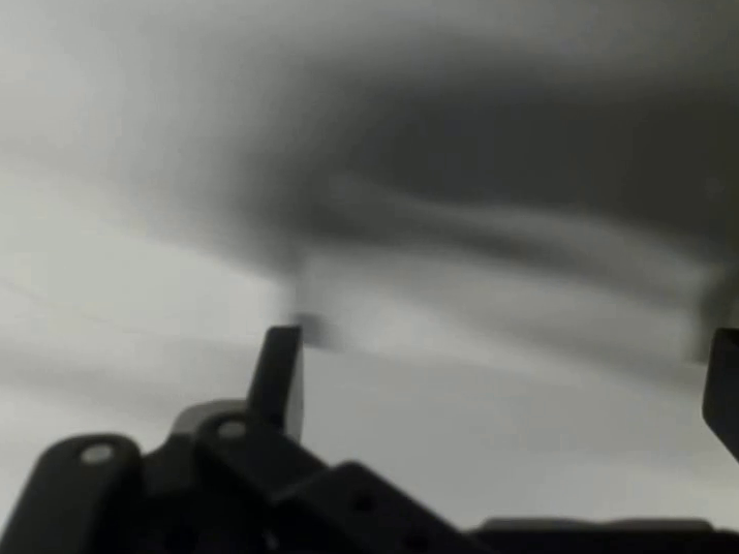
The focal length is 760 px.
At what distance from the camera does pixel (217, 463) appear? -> About 4.3 inches from the camera.
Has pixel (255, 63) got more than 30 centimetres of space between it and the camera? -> No.
